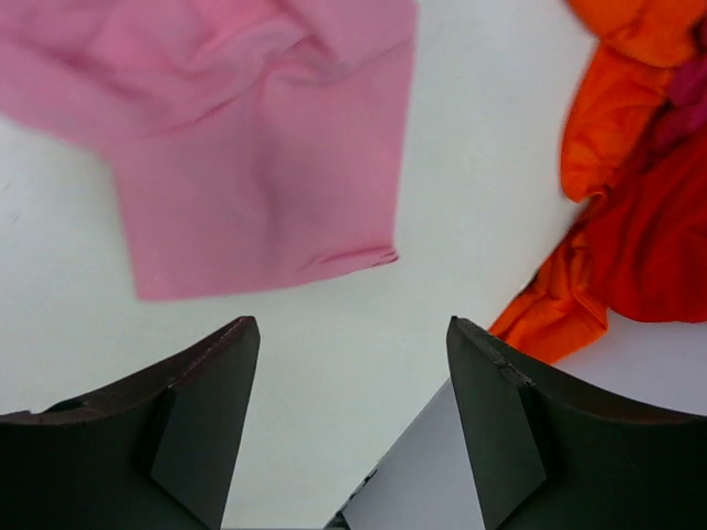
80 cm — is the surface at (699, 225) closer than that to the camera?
yes

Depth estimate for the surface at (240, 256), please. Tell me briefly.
Maybe 28.3 cm.

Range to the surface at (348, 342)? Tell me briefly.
37.0 cm from the camera.

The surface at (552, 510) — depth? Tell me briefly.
Depth: 7.1 cm.

